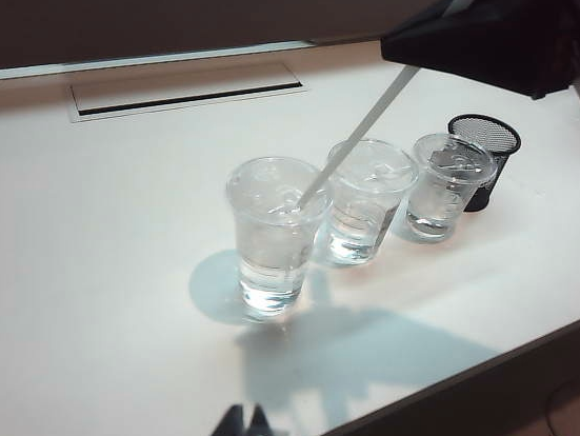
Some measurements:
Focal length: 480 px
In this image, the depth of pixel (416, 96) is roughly 88.1 centimeters.
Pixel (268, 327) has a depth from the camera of 48.8 centimeters.
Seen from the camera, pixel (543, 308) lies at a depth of 54.4 centimeters.
